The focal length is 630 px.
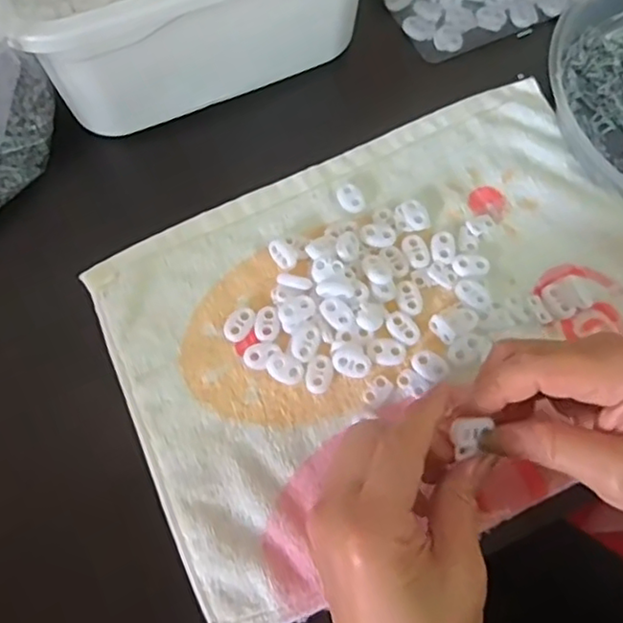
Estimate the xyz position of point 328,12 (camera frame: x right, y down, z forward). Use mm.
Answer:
(11, -194, 397)

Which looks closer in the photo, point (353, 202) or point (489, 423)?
point (489, 423)

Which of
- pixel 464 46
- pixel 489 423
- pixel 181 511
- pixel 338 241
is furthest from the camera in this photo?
pixel 464 46

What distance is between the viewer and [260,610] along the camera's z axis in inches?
12.97

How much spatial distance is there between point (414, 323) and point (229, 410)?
0.12 metres

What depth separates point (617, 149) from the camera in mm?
428

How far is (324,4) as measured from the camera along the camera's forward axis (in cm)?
38.8

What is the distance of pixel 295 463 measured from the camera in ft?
1.16

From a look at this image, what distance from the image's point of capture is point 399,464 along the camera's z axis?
27.3 cm

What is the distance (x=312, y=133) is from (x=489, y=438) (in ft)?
1.04

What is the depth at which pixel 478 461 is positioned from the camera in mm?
307

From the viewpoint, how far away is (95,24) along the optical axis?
1.088 ft

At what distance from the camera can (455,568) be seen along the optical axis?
10.79 inches

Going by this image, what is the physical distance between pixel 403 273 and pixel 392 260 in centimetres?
1.1

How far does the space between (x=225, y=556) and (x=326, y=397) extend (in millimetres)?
98

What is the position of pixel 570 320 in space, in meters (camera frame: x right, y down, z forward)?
(0.153, 0.005, 0.383)

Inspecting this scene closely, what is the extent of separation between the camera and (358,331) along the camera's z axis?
14.65 inches

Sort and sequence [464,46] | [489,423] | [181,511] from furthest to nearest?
[464,46] > [181,511] > [489,423]

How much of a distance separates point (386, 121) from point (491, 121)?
0.12m

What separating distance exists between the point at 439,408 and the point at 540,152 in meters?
0.22

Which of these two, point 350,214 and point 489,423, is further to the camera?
point 350,214

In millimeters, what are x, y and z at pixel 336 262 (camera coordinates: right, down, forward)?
(15, -30, 377)

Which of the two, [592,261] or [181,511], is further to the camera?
[592,261]
